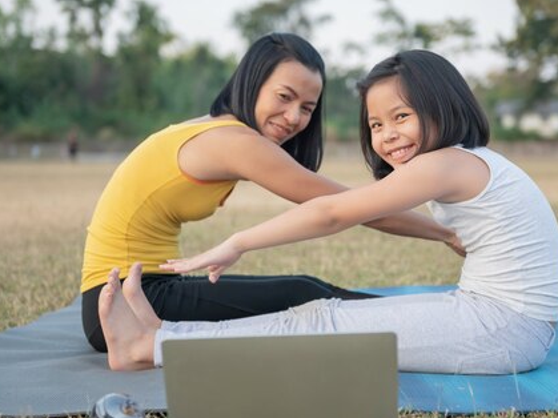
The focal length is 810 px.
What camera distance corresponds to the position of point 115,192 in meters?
3.22

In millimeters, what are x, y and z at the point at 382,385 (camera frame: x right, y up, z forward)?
(259, -440, 2022)

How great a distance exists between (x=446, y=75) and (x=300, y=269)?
341 cm

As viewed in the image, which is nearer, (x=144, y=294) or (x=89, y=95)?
(x=144, y=294)

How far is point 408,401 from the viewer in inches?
104

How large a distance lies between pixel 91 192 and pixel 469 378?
13.6 meters

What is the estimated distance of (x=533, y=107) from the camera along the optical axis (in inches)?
1877

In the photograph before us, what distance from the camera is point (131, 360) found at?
3012 millimetres

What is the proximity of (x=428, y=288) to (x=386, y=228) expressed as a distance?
1430mm

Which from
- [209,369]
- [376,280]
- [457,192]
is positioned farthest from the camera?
[376,280]

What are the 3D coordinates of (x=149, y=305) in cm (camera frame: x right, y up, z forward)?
(-47, -35, 298)

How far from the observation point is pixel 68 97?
166 feet

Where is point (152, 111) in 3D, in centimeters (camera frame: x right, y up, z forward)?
(-808, 626, 5245)

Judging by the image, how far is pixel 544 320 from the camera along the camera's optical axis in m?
2.98

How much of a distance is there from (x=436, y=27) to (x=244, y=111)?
4630cm

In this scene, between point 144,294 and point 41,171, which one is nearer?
point 144,294

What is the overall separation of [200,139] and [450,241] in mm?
1127

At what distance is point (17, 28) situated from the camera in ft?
195

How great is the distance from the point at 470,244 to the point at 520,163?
97.3 ft

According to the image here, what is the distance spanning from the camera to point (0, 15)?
60.4 meters

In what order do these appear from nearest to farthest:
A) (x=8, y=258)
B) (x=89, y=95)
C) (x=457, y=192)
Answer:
1. (x=457, y=192)
2. (x=8, y=258)
3. (x=89, y=95)

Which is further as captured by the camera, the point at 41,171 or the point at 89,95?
the point at 89,95

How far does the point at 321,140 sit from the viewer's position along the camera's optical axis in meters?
3.49
